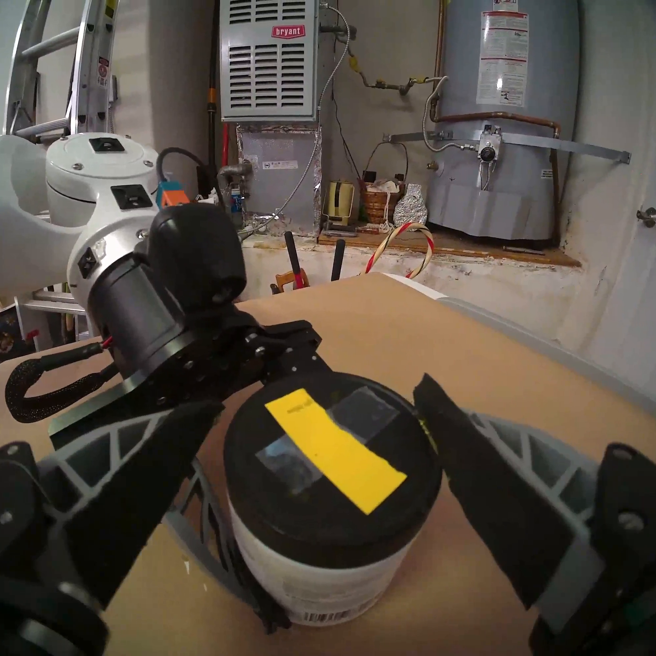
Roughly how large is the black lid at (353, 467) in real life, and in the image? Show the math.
Actual span ≈ 6.3 cm
Opposite edges: (226, 480), (437, 460)
Apparent span = sqrt((437 - 226)^2 + (480 - 460)^2) = 212 px
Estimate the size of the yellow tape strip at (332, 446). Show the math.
Actual span ≈ 4.6 cm
Opposite edges: (280, 398), (387, 496)
Apparent span = sqrt((387 - 280)^2 + (496 - 398)^2) = 145 px
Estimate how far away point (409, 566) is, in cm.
13.7
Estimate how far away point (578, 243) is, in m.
1.249
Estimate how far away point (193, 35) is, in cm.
123.2
